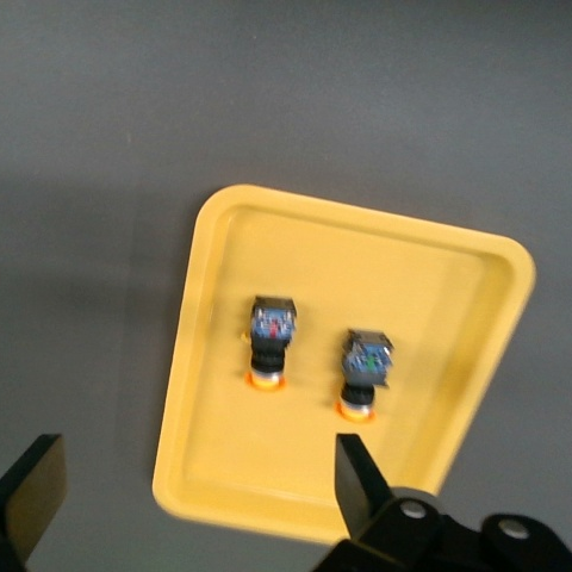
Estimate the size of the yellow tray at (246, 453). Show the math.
Actual size ≈ 26.3 cm
Edge pixels: (175, 343), (478, 403)
Apparent size = √((478 − 175)² + (403 − 343)²) = 309 px
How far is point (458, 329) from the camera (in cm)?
39.8
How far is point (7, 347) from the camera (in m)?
0.43
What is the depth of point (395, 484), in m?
0.46
